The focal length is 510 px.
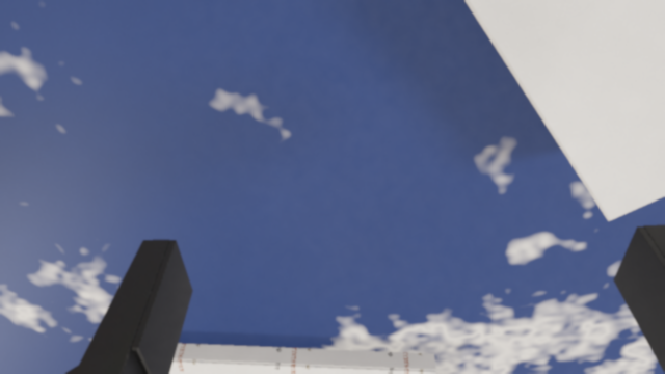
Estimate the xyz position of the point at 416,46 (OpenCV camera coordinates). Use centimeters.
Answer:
(2.6, -4.4, 16.1)

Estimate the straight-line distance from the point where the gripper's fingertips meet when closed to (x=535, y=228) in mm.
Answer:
125

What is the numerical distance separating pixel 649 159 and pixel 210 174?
0.145m

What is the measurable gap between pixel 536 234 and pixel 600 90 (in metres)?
0.097

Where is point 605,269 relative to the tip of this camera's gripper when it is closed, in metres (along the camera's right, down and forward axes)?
(0.106, 0.021, 0.119)

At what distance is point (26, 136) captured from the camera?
18.7cm

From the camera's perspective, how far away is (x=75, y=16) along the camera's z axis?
0.517 feet

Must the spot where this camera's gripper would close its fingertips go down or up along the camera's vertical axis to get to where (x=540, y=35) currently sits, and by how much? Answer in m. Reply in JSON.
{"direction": "up", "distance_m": 0.050}

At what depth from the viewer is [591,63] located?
122 mm

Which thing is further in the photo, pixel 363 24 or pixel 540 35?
pixel 363 24

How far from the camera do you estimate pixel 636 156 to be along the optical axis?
13.9 cm

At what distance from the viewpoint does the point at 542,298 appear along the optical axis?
23.8 centimetres

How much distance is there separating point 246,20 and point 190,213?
0.287 ft

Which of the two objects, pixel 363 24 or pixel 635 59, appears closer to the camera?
pixel 635 59

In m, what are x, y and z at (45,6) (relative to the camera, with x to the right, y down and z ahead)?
(-0.088, -0.055, 0.156)

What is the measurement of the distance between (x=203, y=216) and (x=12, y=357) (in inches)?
6.53

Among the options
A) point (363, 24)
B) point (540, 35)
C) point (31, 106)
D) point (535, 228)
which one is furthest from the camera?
point (535, 228)

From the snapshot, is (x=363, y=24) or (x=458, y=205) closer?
(x=363, y=24)

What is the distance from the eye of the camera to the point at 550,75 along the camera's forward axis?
12.4 cm

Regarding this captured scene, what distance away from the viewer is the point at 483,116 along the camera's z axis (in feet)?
0.580

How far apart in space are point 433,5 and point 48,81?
5.10 inches

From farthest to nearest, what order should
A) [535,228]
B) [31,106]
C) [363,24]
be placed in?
1. [535,228]
2. [31,106]
3. [363,24]

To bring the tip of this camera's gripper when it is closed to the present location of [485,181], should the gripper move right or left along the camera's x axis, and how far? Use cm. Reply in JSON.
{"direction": "right", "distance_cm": 4.4}

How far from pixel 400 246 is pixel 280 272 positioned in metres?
0.056

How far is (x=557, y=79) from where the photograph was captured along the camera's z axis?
12.5 centimetres

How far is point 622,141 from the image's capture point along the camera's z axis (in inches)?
5.36

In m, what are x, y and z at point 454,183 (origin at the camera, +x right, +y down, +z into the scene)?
(0.047, -0.001, 0.196)
